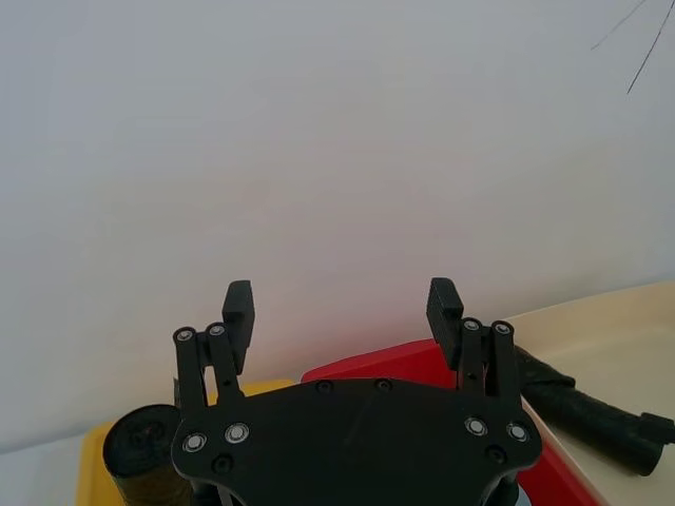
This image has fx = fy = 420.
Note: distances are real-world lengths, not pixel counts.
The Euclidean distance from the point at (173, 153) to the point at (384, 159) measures 179 mm.
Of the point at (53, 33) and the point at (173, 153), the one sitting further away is the point at (173, 153).
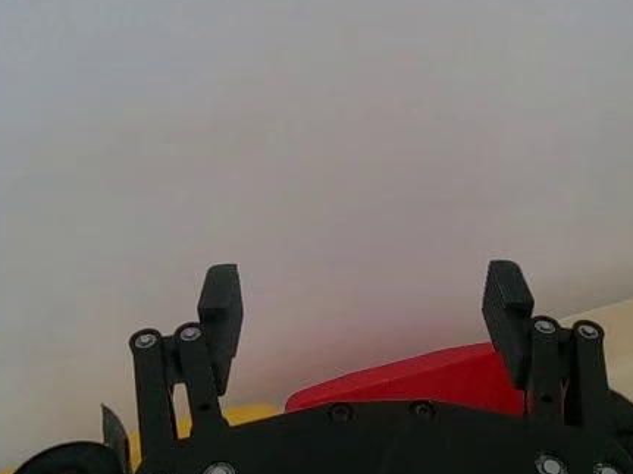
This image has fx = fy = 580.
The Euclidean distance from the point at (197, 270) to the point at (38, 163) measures 120 mm.
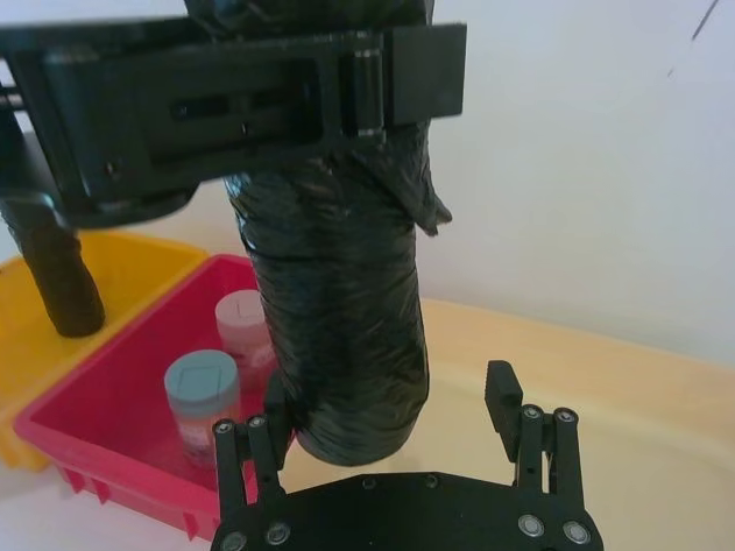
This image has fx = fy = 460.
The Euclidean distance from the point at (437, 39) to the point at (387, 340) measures 78 mm.
